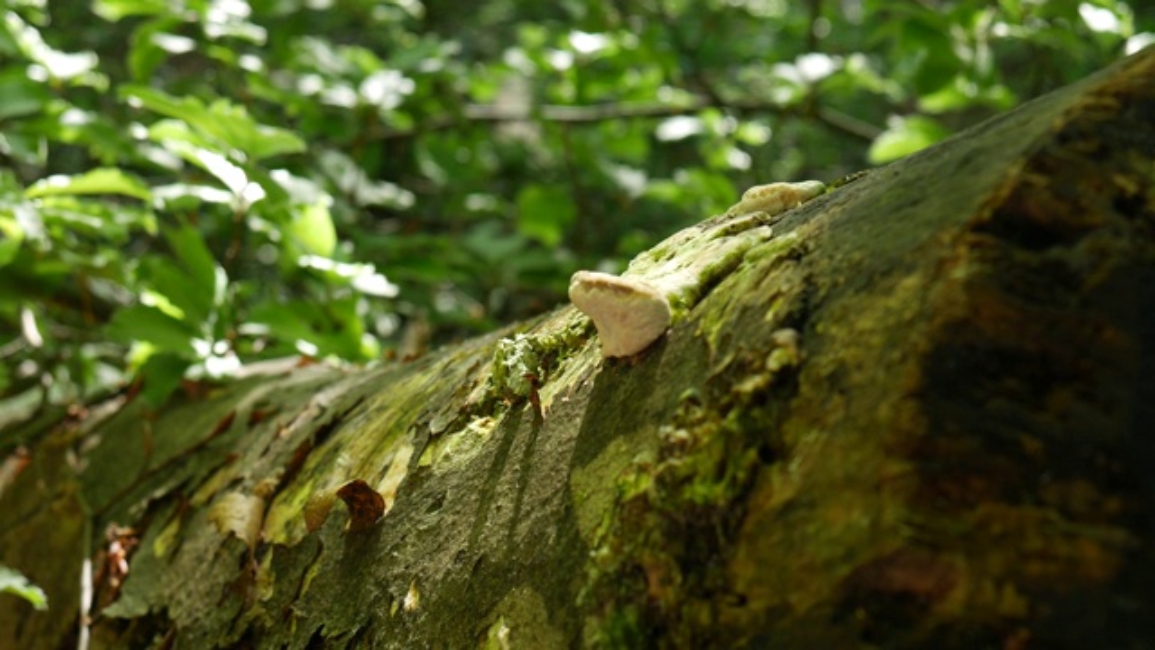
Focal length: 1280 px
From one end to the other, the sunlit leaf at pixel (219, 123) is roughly 3.9 in.
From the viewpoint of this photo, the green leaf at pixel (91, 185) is 27.9 in away.
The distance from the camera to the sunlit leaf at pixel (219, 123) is 25.9 in.
